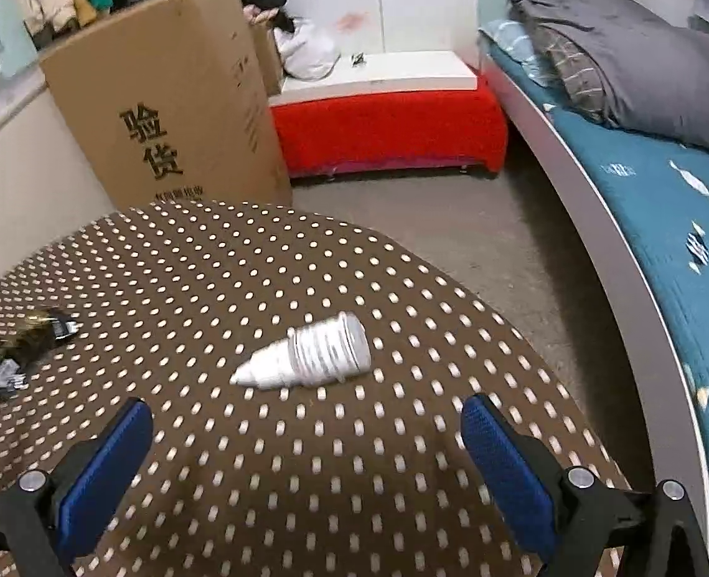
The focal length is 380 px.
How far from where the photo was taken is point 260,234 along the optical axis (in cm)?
22.6

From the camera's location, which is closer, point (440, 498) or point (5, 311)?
point (440, 498)

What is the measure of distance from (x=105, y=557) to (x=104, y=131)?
3.134 feet

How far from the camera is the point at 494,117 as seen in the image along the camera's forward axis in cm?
112.6

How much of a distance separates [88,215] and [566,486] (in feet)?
3.63

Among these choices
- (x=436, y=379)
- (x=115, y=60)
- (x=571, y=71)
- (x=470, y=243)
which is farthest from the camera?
(x=470, y=243)

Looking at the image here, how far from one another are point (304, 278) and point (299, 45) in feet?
3.79

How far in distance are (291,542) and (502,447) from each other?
0.298ft

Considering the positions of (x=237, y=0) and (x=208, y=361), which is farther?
(x=237, y=0)

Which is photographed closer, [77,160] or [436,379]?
[436,379]

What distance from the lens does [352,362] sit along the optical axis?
0.16m

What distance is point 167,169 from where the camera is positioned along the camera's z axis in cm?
86.4

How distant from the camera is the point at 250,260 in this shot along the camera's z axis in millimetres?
214

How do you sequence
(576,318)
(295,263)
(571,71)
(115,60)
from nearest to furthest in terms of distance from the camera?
(295,263) < (115,60) < (571,71) < (576,318)

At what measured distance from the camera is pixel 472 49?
124.4cm

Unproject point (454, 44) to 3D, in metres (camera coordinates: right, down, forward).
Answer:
(0.413, -0.932, 1.233)

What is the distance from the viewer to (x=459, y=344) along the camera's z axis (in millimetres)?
171

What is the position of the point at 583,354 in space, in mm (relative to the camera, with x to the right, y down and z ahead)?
(617, 172, 884)

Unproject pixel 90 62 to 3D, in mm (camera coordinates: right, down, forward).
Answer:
(-566, -511, 590)

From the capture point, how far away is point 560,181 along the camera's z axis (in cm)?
85.6

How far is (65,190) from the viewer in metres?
0.74

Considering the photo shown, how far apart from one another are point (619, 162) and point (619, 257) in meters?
0.26

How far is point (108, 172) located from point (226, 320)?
3.099 feet
